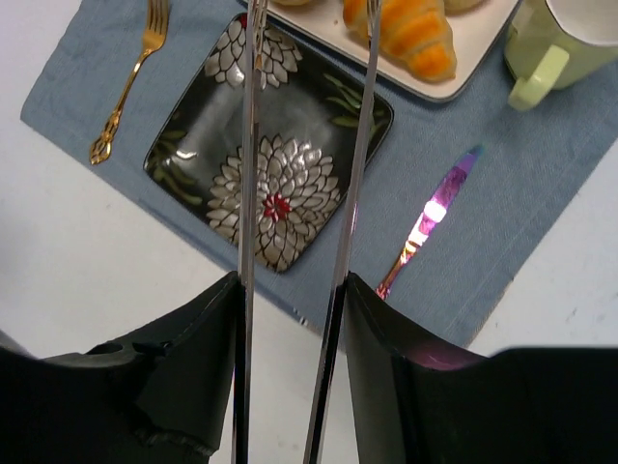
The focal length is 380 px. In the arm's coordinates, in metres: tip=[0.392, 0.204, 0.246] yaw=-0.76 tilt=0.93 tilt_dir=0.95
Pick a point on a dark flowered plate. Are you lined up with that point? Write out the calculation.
Dark flowered plate: pixel (310, 101)
Going straight down, the gripper lands at: (343, 261)
Gap right in the image ~ -0.033 m
Gap up in the image ~ 0.154 m
Image right, in the arm's axes = (cos(yaw), sin(yaw)) = (cos(-0.76), sin(-0.76)) = (0.725, -0.689)
Image up, in the arm's axes = (-sin(yaw), cos(yaw)) = (0.689, 0.725)
Move = gap right * image right + gap up * image up = -0.033 * (0.725, -0.689) + 0.154 * (0.689, 0.725) = (0.082, 0.134) m
New position = tip + move = (0.392, 0.204) + (0.082, 0.134) = (0.474, 0.338) m
Distance to move = sqrt(0.082**2 + 0.134**2) = 0.157 m
Lined up (within 0.02 m)? 0.157 >= 0.02, so no
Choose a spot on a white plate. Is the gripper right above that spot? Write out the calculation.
White plate: pixel (319, 18)
Going straight down, the gripper lands at: (343, 261)
Gap right in the image ~ -0.024 m
Gap up in the image ~ 0.231 m
Image right, in the arm's axes = (cos(yaw), sin(yaw)) = (cos(-0.76), sin(-0.76)) = (0.725, -0.689)
Image up, in the arm's axes = (-sin(yaw), cos(yaw)) = (0.689, 0.725)
Move = gap right * image right + gap up * image up = -0.024 * (0.725, -0.689) + 0.231 * (0.689, 0.725) = (0.142, 0.184) m
New position = tip + move = (0.392, 0.204) + (0.142, 0.184) = (0.534, 0.388) m
Distance to move = sqrt(0.142**2 + 0.184**2) = 0.232 m
Lined up (within 0.02 m)? 0.232 >= 0.02, so no
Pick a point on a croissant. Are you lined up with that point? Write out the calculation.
Croissant: pixel (415, 29)
Going straight down, the gripper lands at: (343, 261)
Gap right in the image ~ 0.062 m
Gap up in the image ~ 0.189 m
Image right, in the arm's axes = (cos(yaw), sin(yaw)) = (cos(-0.76), sin(-0.76)) = (0.725, -0.689)
Image up, in the arm's axes = (-sin(yaw), cos(yaw)) = (0.689, 0.725)
Move = gap right * image right + gap up * image up = 0.062 * (0.725, -0.689) + 0.189 * (0.689, 0.725) = (0.175, 0.094) m
New position = tip + move = (0.392, 0.204) + (0.175, 0.094) = (0.567, 0.298) m
Distance to move = sqrt(0.175**2 + 0.094**2) = 0.199 m
Lined up (within 0.02 m)? 0.199 >= 0.02, so no
